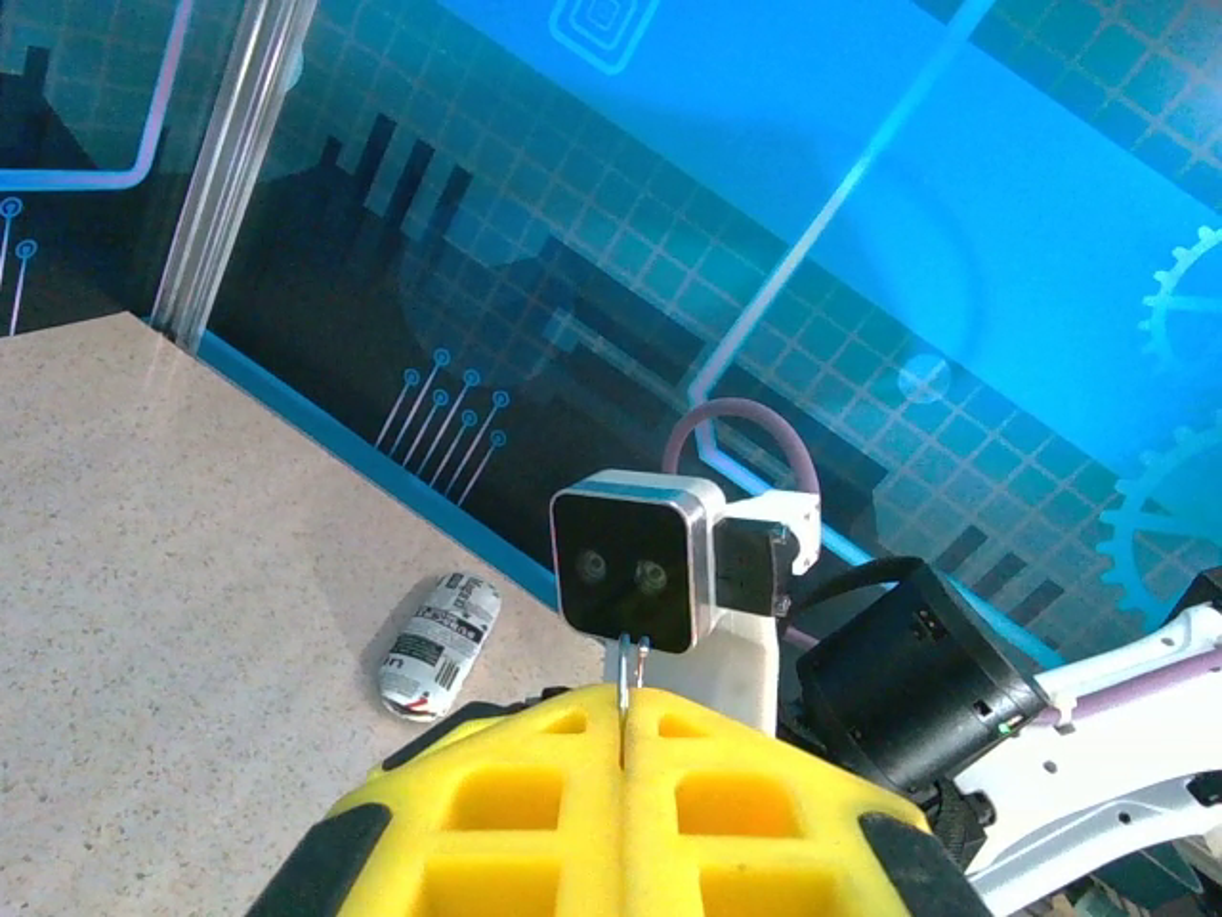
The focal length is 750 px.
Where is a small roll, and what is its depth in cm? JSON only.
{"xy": [436, 644], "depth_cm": 57.3}
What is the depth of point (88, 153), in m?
0.598
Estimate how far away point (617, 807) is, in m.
0.064
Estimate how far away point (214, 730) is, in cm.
47.2
